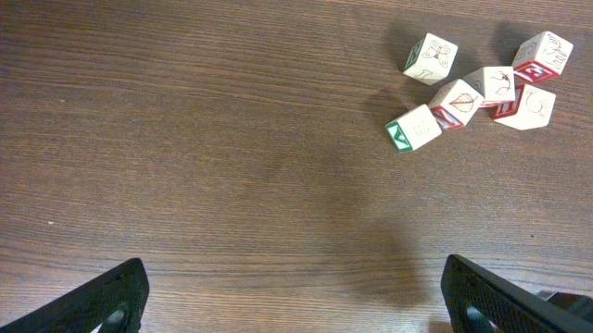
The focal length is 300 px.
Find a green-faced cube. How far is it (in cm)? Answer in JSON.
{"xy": [414, 129], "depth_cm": 25.6}
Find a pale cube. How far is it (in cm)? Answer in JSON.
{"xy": [429, 63], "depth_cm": 25.9}
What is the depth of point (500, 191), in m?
0.293
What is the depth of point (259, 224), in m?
0.273
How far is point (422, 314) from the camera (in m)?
0.283
